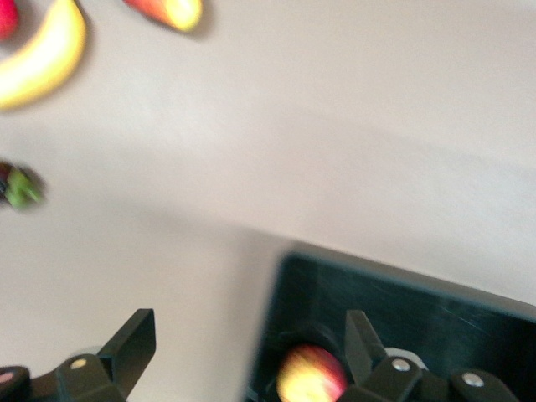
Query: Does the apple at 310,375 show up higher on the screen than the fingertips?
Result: no
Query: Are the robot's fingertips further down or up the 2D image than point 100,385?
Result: up
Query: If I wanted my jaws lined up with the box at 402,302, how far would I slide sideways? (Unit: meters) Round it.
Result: 0.17 to the right
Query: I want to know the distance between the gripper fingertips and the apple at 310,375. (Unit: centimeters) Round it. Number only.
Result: 22
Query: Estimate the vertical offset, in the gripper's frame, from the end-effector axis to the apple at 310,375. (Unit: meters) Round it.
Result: 0.14 down
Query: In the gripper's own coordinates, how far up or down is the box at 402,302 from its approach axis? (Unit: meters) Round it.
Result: 0.07 down
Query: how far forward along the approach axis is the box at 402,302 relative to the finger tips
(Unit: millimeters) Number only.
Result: 215
